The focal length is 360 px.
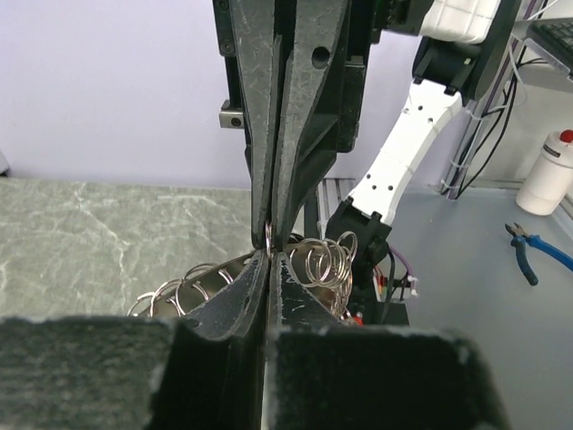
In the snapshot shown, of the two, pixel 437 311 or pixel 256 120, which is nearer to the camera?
pixel 256 120

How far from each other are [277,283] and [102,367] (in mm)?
76

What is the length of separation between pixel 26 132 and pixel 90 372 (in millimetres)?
933

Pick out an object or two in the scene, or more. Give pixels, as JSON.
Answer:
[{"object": "keyring", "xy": [326, 262]}]

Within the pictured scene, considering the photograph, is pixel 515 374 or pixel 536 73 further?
pixel 536 73

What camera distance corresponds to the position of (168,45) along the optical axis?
2.123 ft

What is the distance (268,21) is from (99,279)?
0.563 meters

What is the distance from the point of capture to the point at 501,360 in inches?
19.51

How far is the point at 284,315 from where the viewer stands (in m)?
0.082

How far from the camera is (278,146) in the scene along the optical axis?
0.145 m

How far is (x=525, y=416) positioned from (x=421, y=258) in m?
0.272

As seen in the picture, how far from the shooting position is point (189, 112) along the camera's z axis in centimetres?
72.7

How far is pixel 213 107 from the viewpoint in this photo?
2.365 feet

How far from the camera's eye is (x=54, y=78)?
2.259ft

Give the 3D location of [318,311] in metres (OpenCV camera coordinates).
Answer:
(0.008, 0.023, 0.085)

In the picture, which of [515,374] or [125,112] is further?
[125,112]

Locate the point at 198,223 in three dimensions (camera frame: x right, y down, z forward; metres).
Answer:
(-0.171, 0.016, 0.694)

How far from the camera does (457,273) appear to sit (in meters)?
0.618
